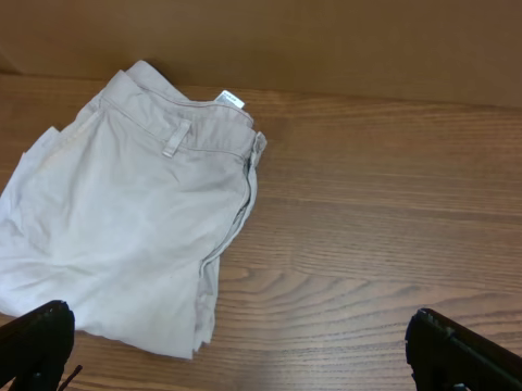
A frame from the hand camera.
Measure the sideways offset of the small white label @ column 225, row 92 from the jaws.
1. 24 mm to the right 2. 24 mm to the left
2
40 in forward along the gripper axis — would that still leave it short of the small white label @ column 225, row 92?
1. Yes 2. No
2
